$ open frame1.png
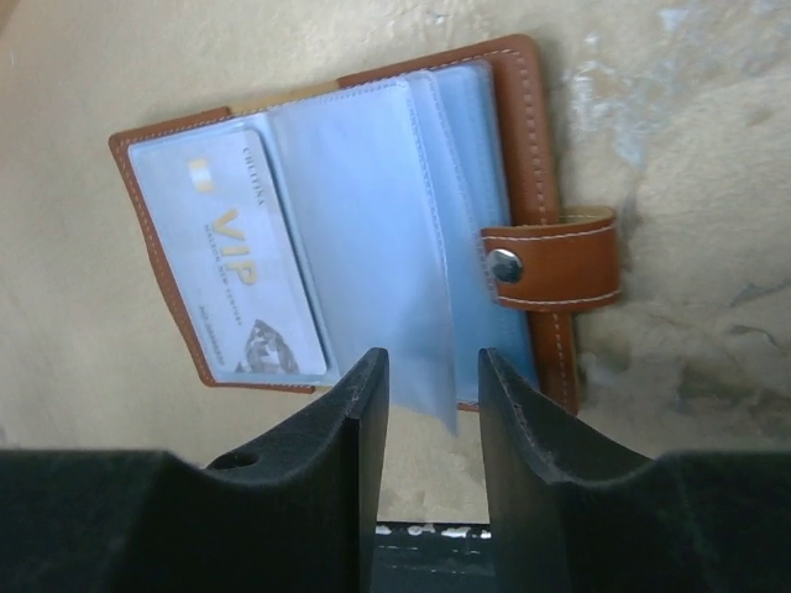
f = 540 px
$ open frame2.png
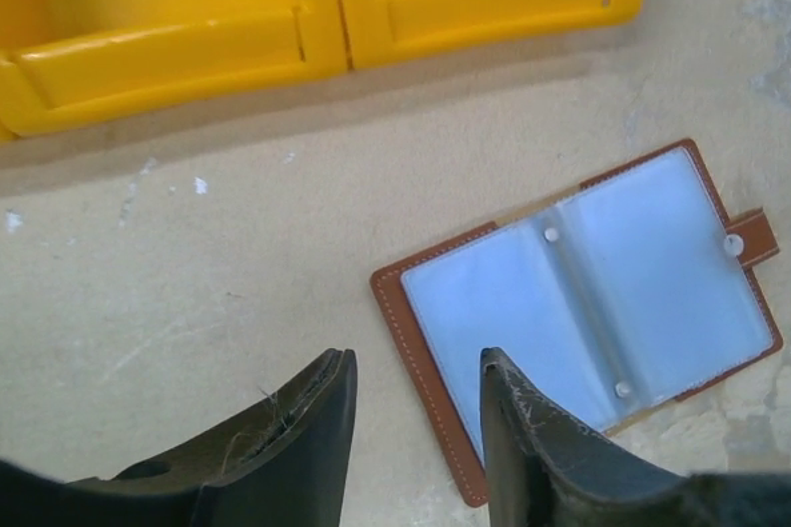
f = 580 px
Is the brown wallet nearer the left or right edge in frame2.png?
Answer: Right
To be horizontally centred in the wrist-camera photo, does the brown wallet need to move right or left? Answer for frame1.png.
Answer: Left
